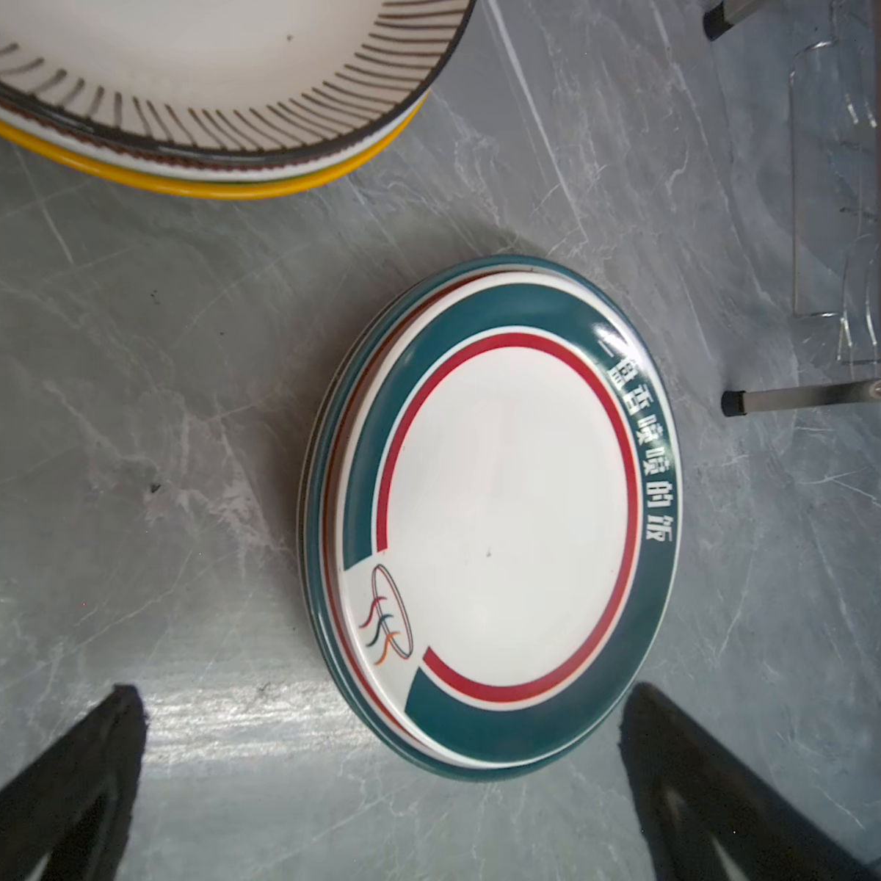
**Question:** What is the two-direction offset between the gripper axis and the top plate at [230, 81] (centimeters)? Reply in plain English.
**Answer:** I'd say 4.8 cm left and 11.0 cm up.

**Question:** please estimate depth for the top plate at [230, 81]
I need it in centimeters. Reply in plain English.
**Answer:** Depth: 15.0 cm.

